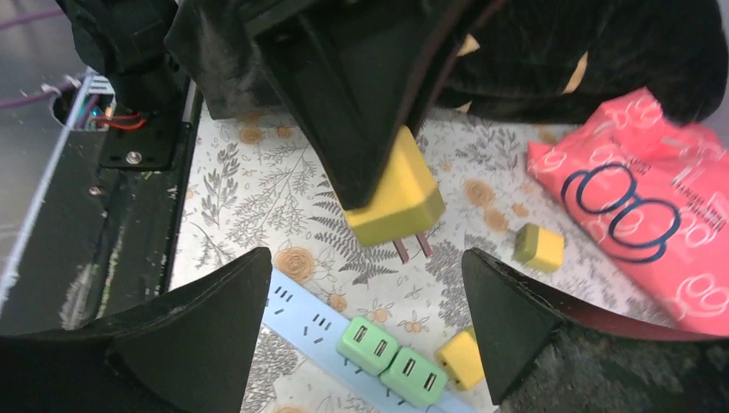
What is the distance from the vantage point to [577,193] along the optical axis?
426mm

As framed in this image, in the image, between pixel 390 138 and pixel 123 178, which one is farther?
pixel 123 178

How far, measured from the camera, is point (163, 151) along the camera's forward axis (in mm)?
404

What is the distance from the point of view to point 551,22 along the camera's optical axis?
0.420m

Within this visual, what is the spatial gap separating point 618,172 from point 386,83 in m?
0.385

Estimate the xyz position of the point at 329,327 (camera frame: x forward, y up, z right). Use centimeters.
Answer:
(32.0, -10.0, -3.3)

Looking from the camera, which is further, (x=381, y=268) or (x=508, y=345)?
(x=381, y=268)

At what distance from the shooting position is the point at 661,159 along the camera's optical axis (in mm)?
447

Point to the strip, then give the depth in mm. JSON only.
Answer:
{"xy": [302, 314], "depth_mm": 322}

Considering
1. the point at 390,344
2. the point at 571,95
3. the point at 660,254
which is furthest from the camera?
the point at 571,95

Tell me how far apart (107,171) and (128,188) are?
1.21 inches

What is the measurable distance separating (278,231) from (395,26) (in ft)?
0.966

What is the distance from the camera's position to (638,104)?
47.1 centimetres

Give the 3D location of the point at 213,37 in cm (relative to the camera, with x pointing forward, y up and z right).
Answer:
(34.0, 16.0, -14.2)

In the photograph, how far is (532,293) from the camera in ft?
0.310

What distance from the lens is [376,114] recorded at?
14.0 cm

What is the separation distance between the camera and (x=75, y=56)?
0.458m

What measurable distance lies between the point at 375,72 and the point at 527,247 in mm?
325
